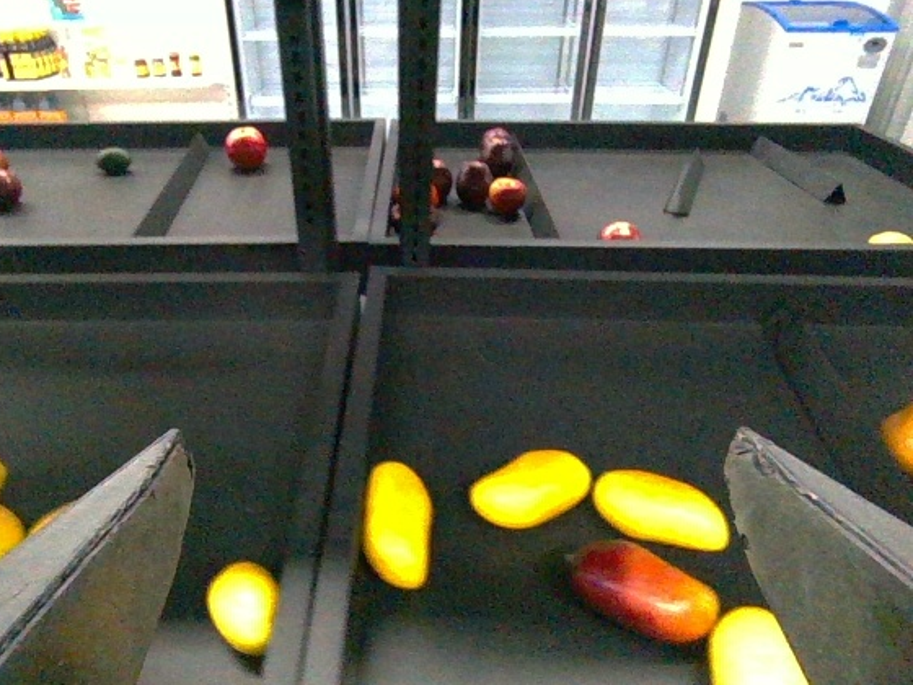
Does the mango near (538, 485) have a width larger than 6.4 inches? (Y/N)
N.

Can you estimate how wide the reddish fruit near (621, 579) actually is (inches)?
Approximately 2.5 inches.

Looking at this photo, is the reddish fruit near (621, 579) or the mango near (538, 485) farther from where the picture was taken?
The mango.

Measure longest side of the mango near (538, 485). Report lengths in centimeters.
Approximately 11.7 centimeters.

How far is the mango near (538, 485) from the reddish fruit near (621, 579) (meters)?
Approximately 0.121 meters.

